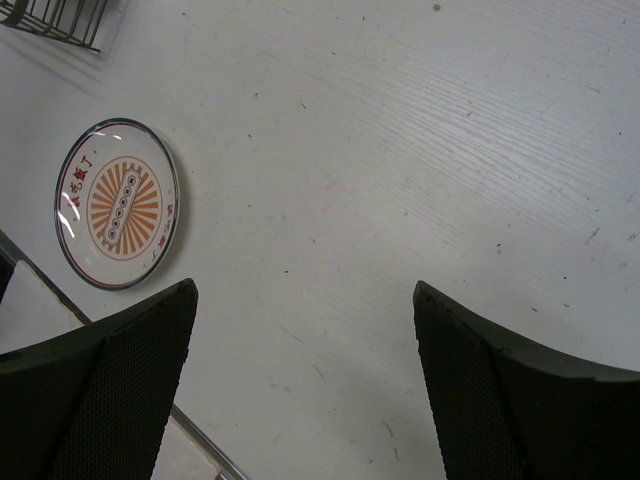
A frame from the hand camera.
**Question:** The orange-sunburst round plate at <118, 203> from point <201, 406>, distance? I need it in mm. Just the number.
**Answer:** 261

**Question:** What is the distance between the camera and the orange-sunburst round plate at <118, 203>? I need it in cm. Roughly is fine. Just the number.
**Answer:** 48

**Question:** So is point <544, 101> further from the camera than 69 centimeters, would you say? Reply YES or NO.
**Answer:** NO.

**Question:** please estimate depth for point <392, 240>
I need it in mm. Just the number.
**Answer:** 352

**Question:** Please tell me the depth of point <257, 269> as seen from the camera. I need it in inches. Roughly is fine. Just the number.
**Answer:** 16

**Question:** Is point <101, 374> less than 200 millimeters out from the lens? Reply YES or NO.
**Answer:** YES.

